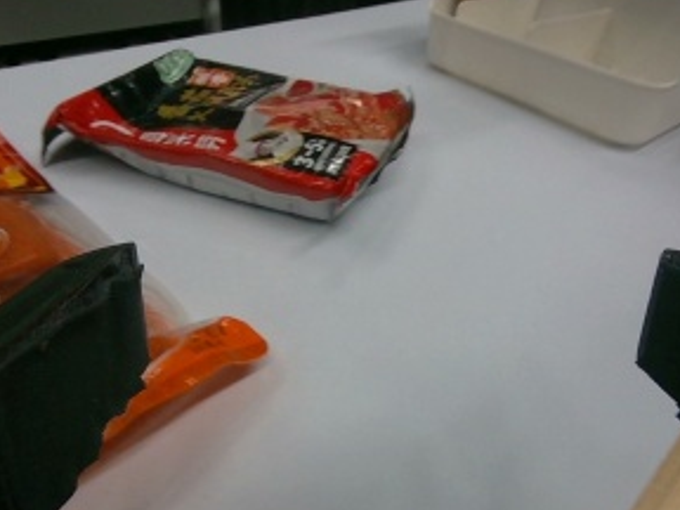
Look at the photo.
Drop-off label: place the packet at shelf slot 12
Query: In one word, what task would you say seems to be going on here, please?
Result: Sorting
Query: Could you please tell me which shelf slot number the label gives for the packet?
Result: The label gives shelf slot 12.
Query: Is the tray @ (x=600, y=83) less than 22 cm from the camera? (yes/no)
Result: no
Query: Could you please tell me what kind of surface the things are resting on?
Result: A plain white tabletop
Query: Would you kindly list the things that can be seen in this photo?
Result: There is a red and black food packet, a clear and orange package, a pale divided tray, and dark gripper fingers at the edges.
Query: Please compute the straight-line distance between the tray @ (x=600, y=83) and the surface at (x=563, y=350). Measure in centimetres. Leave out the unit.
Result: 23.0
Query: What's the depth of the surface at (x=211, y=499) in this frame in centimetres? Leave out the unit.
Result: 16.3
